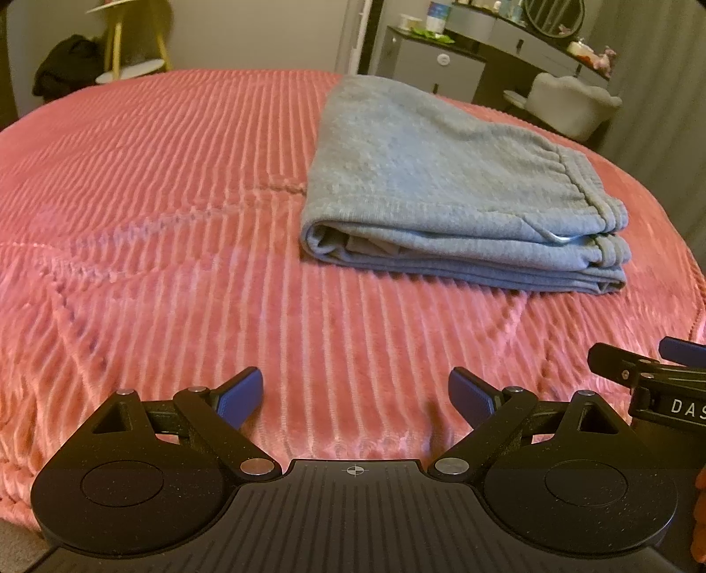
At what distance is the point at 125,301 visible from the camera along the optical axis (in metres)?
0.175

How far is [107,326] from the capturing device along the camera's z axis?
0.527 feet

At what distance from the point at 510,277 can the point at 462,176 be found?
0.333ft

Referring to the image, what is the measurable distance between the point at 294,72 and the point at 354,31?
109.2 cm

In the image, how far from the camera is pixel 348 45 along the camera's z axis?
1.357 m

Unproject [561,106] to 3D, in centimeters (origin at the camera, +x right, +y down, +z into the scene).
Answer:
(87.6, -80.3, 104.1)

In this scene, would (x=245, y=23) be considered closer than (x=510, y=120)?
No

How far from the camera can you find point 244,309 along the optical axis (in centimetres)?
18.9

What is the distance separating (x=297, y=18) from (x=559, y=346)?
5.907ft

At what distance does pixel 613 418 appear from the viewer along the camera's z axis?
6.3 cm

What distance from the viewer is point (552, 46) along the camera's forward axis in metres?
0.988

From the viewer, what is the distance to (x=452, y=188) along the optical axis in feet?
0.845

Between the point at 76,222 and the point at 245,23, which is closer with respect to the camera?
the point at 76,222

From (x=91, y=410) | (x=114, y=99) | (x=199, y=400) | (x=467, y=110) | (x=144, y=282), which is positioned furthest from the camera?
(x=467, y=110)

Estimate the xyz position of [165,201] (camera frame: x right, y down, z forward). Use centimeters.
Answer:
(-15.7, -7.6, 23.1)

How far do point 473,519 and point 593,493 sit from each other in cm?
2.8

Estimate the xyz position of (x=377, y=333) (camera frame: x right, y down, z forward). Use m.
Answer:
(0.012, 0.024, 0.199)

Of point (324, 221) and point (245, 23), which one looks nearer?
point (324, 221)

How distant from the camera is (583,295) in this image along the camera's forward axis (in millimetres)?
268

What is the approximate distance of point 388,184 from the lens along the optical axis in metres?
0.219

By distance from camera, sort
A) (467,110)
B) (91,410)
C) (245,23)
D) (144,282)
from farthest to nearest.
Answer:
(245,23) > (467,110) > (144,282) > (91,410)

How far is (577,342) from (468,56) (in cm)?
138.6

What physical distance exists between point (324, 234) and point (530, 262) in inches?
5.98
